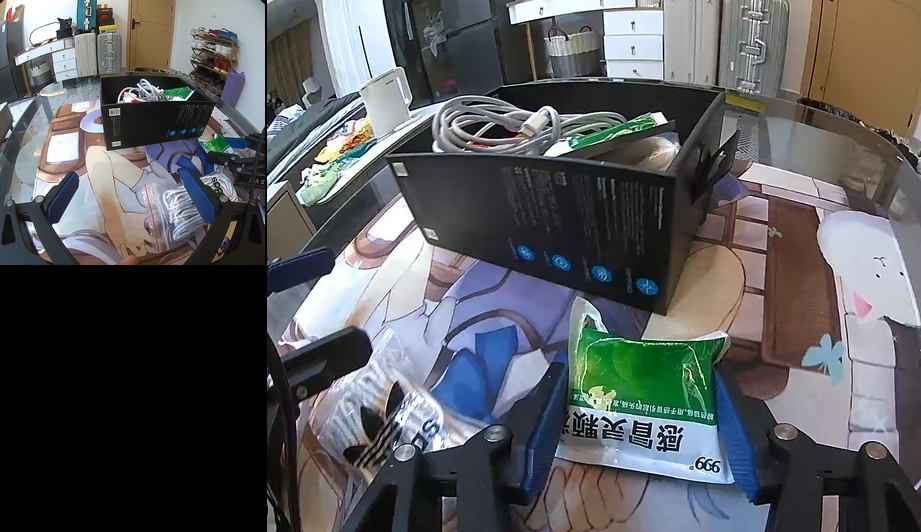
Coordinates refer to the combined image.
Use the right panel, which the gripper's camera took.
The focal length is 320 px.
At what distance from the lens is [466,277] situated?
0.182 metres

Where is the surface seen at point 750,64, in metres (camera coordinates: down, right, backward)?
(-1.078, 0.758, -1.289)

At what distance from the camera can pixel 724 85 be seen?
1463 mm

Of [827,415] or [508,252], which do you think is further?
[508,252]

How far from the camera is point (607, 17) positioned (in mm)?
1431

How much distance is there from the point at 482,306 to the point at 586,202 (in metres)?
0.087

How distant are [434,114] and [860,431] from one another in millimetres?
1203

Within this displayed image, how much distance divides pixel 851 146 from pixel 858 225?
239 mm

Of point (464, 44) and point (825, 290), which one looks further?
point (464, 44)

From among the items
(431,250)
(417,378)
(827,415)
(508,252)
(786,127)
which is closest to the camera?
(827,415)

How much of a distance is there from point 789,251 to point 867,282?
0.057m

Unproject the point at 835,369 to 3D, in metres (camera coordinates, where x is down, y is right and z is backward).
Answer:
(0.047, 0.110, -0.111)

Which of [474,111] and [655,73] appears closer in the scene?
[474,111]

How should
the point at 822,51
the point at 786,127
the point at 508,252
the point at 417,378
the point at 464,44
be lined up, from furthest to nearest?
the point at 464,44 → the point at 822,51 → the point at 786,127 → the point at 508,252 → the point at 417,378

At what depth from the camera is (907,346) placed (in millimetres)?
107

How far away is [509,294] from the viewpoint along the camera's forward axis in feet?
0.552

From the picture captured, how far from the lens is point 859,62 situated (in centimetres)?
122.2

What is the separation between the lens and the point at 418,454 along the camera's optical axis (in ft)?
0.211

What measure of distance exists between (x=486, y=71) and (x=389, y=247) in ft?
7.424

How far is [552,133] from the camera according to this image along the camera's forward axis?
163 millimetres

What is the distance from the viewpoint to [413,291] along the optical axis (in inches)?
7.16

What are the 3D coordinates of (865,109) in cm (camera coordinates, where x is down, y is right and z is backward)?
(-116.1, 179.7, -141.1)

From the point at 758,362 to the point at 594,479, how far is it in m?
0.085
